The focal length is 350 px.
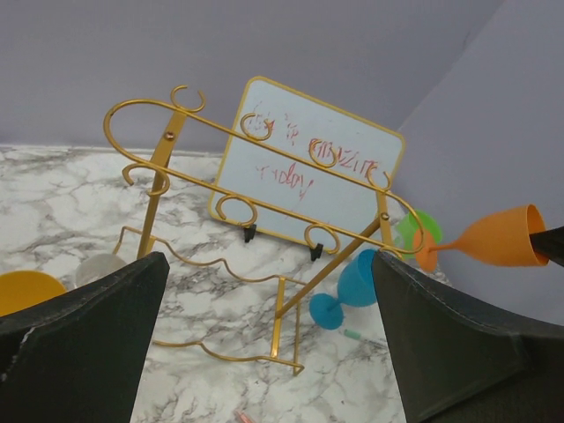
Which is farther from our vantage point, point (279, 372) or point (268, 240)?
point (268, 240)

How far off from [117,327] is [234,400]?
46.7 centimetres

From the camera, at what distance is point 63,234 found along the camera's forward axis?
21.67 inches

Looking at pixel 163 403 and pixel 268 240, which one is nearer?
pixel 163 403

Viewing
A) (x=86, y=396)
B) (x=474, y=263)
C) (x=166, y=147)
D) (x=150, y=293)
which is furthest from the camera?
(x=474, y=263)

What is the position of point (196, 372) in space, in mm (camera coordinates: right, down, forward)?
(-131, 231, 507)

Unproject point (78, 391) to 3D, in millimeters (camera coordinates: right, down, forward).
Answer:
(-52, 44, 85)

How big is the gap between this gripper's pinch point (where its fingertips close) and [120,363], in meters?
0.067

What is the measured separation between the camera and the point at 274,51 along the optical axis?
657 mm

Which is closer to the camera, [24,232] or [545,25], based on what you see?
[24,232]

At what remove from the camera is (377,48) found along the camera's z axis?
0.747 metres

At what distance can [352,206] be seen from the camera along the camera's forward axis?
728mm

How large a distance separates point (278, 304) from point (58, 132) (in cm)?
51.2

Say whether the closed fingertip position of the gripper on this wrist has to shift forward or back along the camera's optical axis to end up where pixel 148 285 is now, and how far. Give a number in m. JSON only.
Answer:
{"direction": "back", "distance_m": 0.021}

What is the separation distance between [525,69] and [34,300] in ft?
3.173

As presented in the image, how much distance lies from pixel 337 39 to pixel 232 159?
322 millimetres

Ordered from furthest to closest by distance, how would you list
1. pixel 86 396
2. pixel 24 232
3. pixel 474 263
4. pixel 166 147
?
pixel 474 263, pixel 24 232, pixel 166 147, pixel 86 396

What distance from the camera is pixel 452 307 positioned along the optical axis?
0.280ft

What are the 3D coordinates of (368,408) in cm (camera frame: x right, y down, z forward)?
(14.3, 32.9, 58.4)

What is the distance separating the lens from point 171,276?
0.585m

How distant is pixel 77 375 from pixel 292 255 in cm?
64.2

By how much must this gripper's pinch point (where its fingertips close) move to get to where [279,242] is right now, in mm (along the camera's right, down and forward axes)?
(-4, 38, 580)

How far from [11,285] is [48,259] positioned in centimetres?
19.4

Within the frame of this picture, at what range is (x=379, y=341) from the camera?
0.679 m

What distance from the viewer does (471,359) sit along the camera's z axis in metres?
0.072

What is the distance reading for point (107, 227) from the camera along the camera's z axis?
0.590 m

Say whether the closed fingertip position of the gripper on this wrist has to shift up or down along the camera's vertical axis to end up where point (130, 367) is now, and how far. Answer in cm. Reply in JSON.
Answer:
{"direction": "down", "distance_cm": 3.2}
